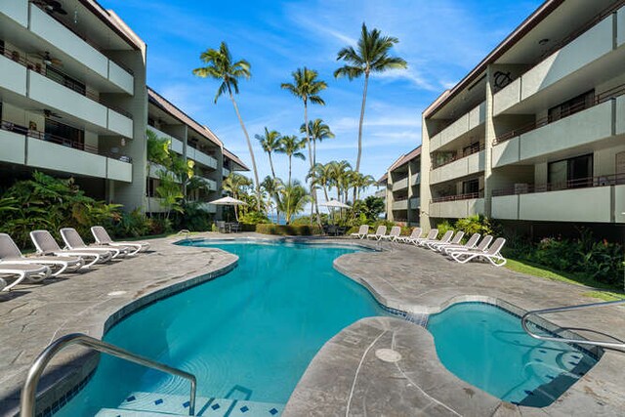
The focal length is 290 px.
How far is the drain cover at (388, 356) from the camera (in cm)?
378.1
